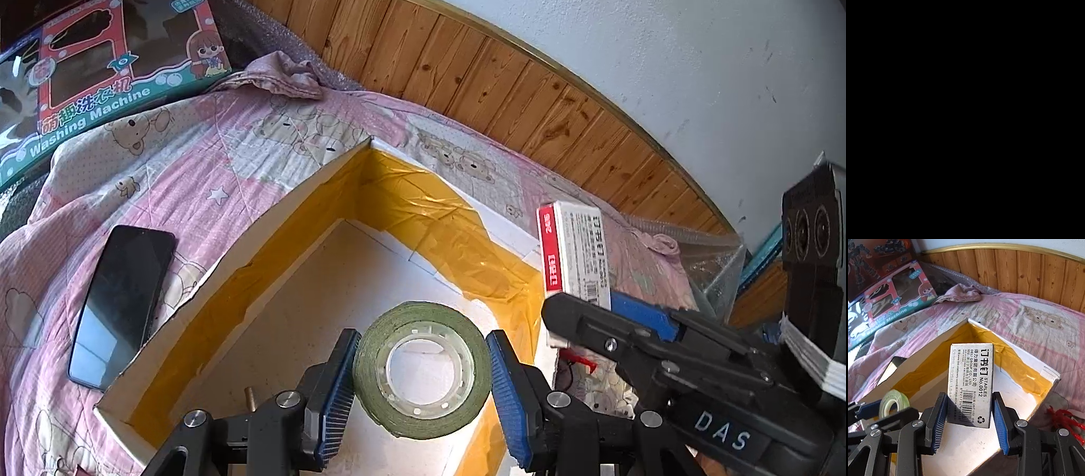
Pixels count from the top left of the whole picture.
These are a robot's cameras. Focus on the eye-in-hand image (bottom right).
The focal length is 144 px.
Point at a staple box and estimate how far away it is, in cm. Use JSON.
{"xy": [971, 384], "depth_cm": 11.2}
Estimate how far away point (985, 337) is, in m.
0.298
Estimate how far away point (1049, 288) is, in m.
0.438
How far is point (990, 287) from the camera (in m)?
0.588
